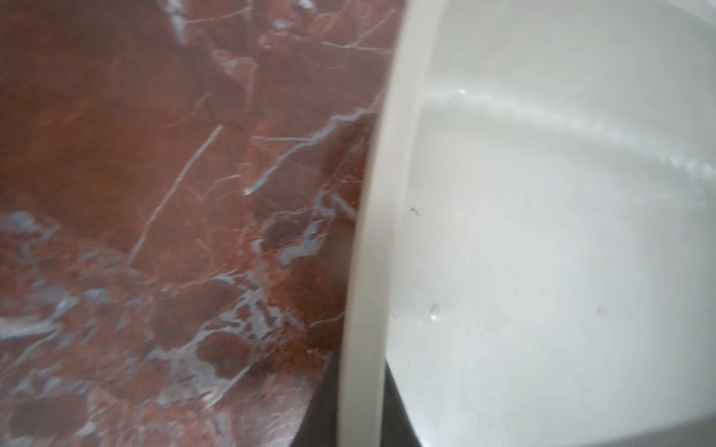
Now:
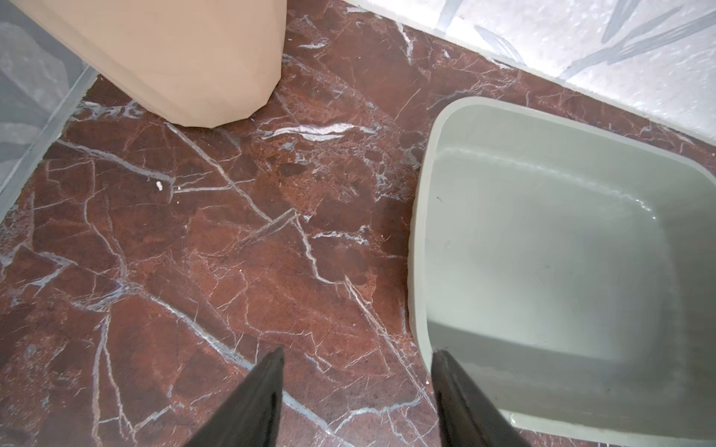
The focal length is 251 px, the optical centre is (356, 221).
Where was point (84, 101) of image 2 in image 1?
out of view
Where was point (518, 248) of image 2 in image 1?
out of view
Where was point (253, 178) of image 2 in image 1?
out of view
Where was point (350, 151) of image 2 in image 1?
out of view
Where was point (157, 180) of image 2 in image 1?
out of view
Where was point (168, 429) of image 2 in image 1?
out of view
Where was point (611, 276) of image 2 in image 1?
out of view
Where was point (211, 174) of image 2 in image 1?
out of view
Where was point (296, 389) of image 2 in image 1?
out of view
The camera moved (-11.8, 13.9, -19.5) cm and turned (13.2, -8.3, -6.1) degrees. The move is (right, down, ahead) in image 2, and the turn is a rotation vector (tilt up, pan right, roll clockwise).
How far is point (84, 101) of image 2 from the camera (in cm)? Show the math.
In image 1: out of view, so can't triangulate
Depth by eye ~ 24.0 cm
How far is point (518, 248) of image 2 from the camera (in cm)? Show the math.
In image 1: out of view, so can't triangulate
Depth by eye ~ 27.7 cm
